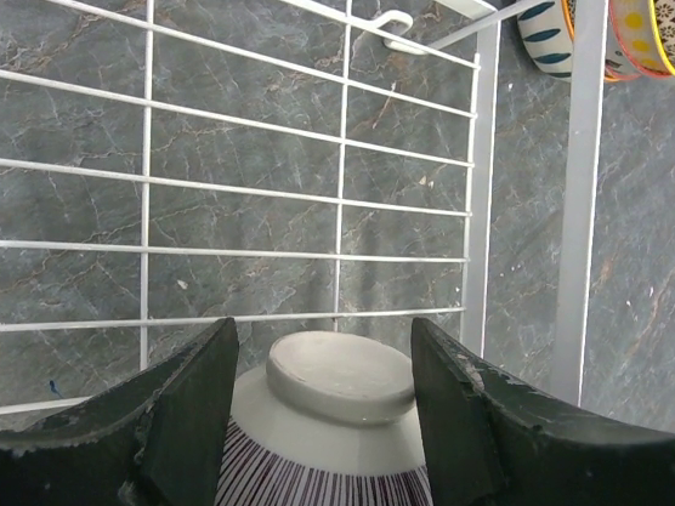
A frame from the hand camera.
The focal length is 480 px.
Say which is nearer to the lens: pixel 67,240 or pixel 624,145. pixel 67,240
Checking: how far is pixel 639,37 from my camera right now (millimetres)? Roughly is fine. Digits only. 269
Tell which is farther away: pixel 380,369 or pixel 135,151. pixel 135,151
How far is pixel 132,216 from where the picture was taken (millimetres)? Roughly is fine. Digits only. 207
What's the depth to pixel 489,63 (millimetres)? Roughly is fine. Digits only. 253
